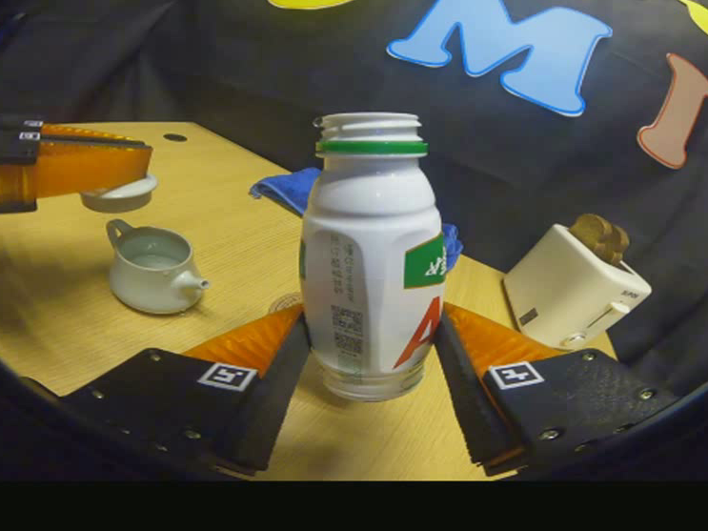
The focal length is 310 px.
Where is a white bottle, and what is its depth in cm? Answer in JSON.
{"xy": [371, 224], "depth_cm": 9.9}
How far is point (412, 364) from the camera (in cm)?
12.2
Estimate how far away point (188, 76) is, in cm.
67.8
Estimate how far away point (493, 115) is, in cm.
45.7
